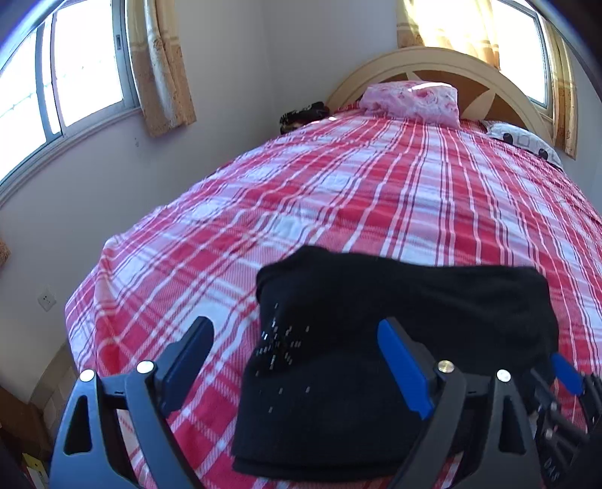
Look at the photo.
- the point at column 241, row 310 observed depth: 8.3 in
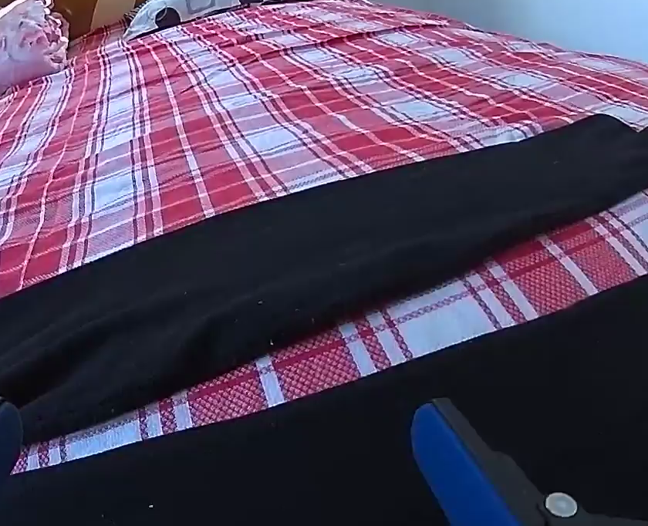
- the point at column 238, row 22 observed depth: 44.7 in
